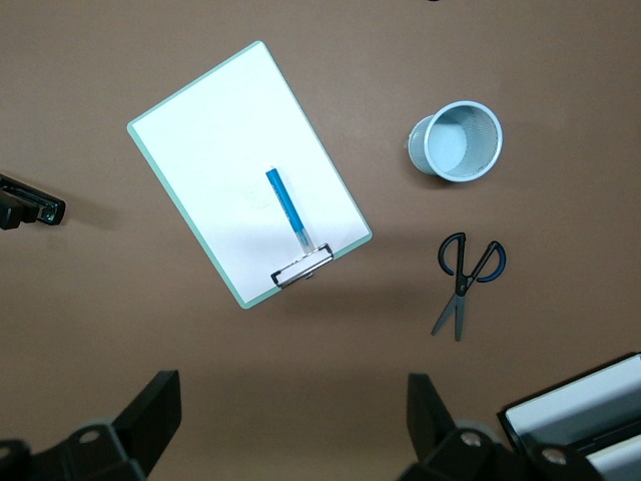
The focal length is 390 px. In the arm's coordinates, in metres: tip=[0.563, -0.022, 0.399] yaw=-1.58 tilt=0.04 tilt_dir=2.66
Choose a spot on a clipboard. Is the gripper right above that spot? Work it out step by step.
Clipboard: pixel (212, 139)
Going straight down, the gripper lands at: (317, 242)
Offset right in the picture ≈ -0.142 m
Offset up in the picture ≈ 0.147 m
Picture right, in the arm's axes = (cos(yaw), sin(yaw)) = (cos(-1.58), sin(-1.58)) = (-0.009, -1.000)
Picture up, in the arm's axes = (-sin(yaw), cos(yaw)) = (1.000, -0.009)
Move = offset right × picture right + offset up × picture up = -0.142 × (-0.009, -1.000) + 0.147 × (1.000, -0.009) = (0.148, 0.141) m
New position = tip + move = (0.563, -0.022) + (0.148, 0.141) = (0.711, 0.119) m
Distance to move = √(0.148² + 0.141²) = 0.204 m
Lined up (within 0.02 m)? 0.204 ≥ 0.02, so no
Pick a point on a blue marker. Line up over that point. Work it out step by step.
Blue marker: pixel (272, 174)
Going straight down, the gripper lands at: (317, 242)
Offset right in the picture ≈ -0.058 m
Offset up in the picture ≈ 0.096 m
Picture right, in the arm's axes = (cos(yaw), sin(yaw)) = (cos(-1.58), sin(-1.58)) = (-0.009, -1.000)
Picture up, in the arm's axes = (-sin(yaw), cos(yaw)) = (1.000, -0.009)
Move = offset right × picture right + offset up × picture up = -0.058 × (-0.009, -1.000) + 0.096 × (1.000, -0.009) = (0.097, 0.057) m
New position = tip + move = (0.563, -0.022) + (0.097, 0.057) = (0.660, 0.035) m
Distance to move = √(0.097² + 0.057²) = 0.113 m
Lined up already (within 0.02 m)? 0.113 ≥ 0.02, so no
